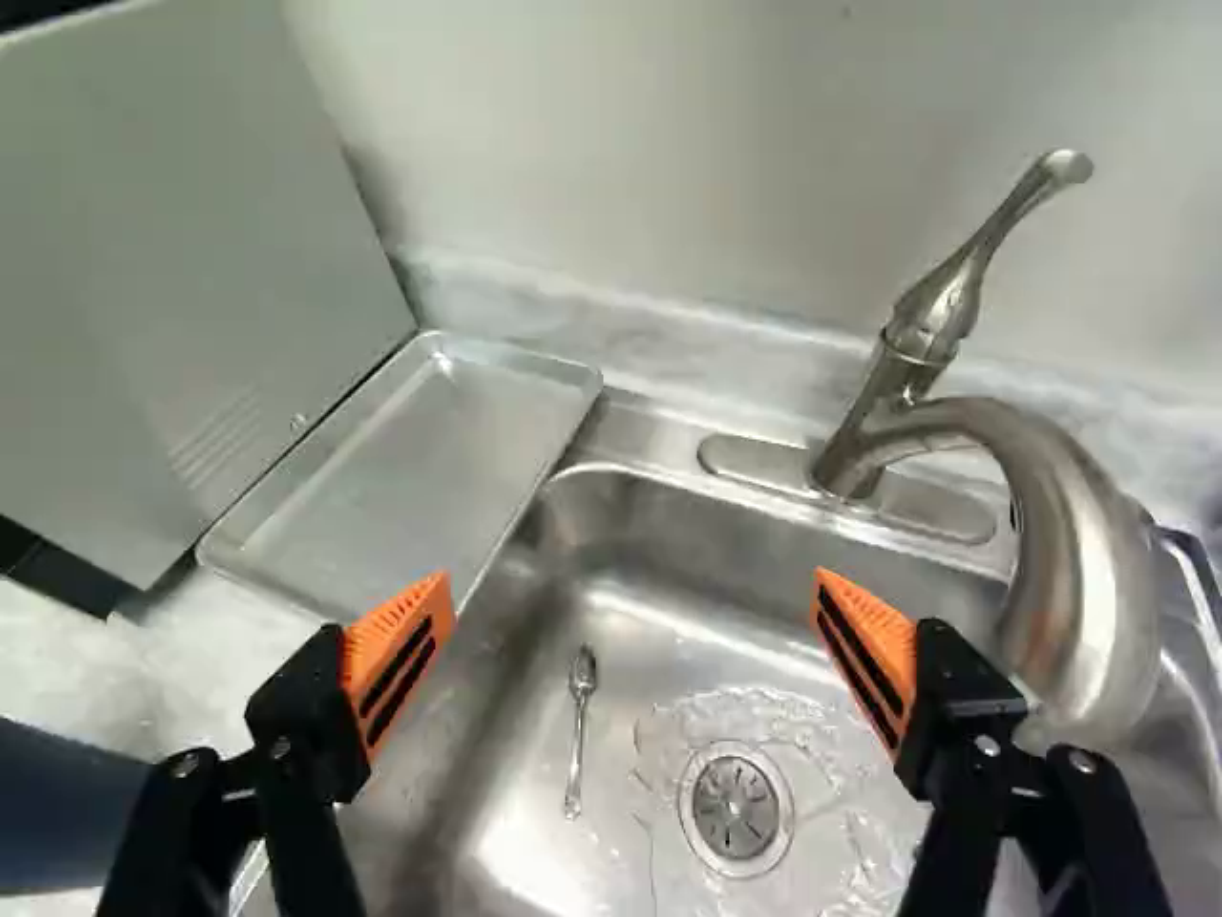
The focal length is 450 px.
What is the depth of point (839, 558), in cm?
39.7
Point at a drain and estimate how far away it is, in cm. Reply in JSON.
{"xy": [736, 807], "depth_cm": 43.8}
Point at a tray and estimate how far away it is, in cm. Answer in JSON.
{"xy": [409, 486], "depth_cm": 41.5}
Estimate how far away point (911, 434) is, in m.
0.275
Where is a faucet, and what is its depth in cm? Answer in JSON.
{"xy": [1075, 635], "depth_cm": 15.3}
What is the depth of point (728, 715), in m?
0.479
